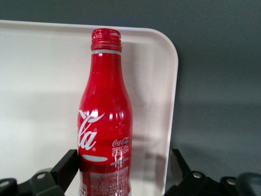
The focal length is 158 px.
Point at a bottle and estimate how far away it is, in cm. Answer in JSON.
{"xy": [104, 122], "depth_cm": 12.4}
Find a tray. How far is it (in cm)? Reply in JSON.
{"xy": [45, 102], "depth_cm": 18.4}
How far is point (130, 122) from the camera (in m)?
0.140
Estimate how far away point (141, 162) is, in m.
0.180
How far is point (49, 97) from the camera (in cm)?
18.3
